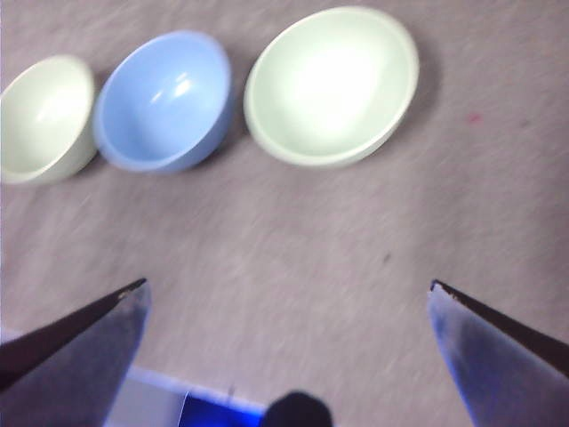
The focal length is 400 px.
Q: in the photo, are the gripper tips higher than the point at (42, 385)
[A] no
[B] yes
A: B
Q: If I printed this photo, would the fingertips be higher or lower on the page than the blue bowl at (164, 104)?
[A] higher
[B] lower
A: B
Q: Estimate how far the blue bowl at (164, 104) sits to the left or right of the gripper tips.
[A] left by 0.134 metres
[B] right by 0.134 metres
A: A
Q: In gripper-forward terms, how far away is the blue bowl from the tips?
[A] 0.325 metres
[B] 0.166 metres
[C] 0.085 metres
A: A
